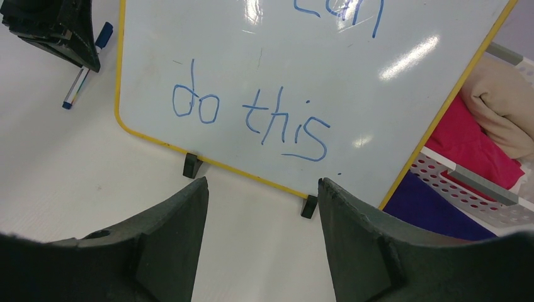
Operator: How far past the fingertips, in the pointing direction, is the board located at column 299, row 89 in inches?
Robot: roughly 5.8 inches
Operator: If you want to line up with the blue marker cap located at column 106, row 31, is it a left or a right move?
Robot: left
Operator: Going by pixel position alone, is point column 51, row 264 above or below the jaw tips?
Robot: below
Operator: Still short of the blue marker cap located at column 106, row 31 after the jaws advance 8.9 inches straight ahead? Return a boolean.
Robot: true
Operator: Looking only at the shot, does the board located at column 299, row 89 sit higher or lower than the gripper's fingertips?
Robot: higher
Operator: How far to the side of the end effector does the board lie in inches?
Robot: right by 1.4 inches
